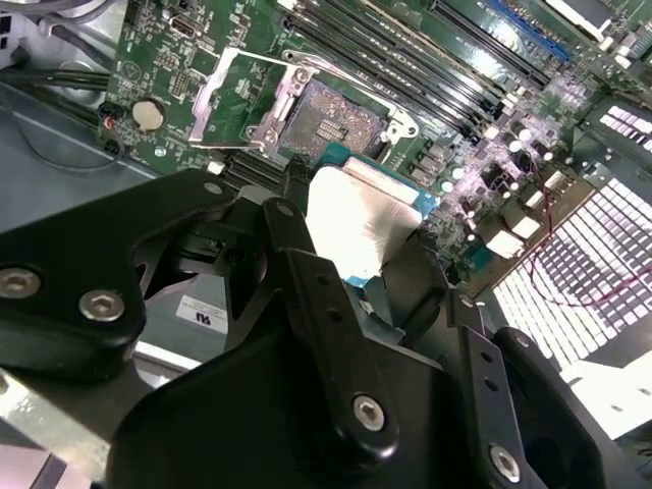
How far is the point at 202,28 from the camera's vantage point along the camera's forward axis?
243 millimetres

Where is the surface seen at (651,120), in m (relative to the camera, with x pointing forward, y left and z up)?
(0.228, -0.187, 0.069)

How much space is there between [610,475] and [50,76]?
0.341m

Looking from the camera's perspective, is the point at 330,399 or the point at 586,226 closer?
the point at 330,399

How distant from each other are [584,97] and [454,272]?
0.501 feet

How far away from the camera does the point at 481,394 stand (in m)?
0.078

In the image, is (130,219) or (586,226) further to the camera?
(586,226)

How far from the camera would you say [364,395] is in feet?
0.209

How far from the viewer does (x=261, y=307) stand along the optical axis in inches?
3.64

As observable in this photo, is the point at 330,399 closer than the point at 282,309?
Yes

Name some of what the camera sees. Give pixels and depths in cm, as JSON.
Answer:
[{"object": "raised cpu cover", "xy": [209, 94], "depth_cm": 21.7}]

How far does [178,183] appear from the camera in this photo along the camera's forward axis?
9.8 cm

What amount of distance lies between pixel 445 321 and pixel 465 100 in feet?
0.652

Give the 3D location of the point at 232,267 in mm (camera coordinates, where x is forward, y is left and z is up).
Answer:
(107, 24, -7)

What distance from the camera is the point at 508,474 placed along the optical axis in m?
0.063

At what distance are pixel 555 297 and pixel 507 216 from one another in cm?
7.1

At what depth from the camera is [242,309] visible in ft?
0.346

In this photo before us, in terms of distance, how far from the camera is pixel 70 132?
0.281 m
